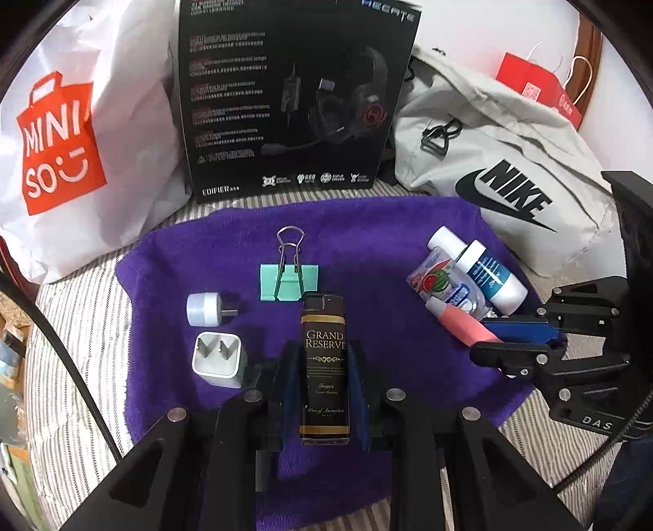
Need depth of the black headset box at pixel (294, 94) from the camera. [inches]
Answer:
6.8 inches
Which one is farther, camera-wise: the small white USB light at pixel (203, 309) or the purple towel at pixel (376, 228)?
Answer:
the purple towel
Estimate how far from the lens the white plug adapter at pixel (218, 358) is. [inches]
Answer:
4.9 inches
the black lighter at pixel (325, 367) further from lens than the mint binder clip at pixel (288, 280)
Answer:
no
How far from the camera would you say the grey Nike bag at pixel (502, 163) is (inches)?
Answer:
8.0 inches
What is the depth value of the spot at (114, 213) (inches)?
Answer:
5.8 inches
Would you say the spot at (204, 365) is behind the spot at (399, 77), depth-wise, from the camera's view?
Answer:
no
